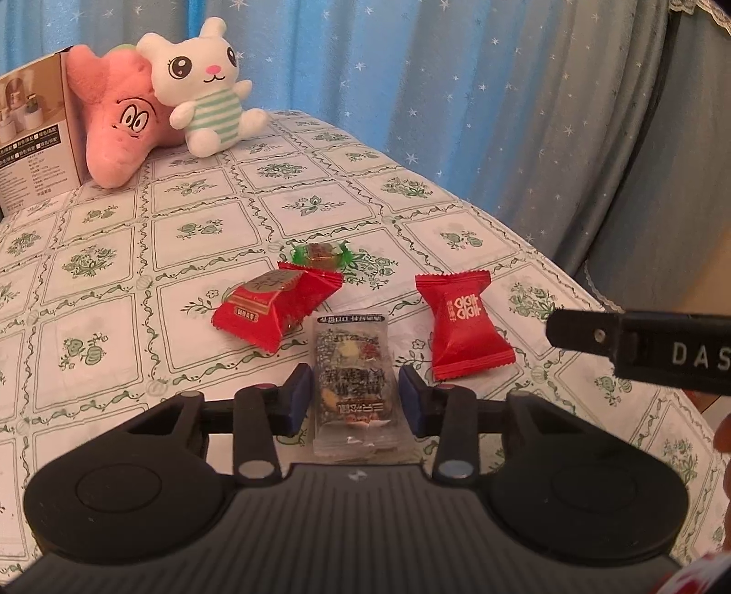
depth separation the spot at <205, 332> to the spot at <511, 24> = 0.380 meters
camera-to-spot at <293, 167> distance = 0.357 meters
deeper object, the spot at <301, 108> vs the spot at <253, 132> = The spot at <301, 108>
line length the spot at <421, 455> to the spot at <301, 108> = 0.660 meters
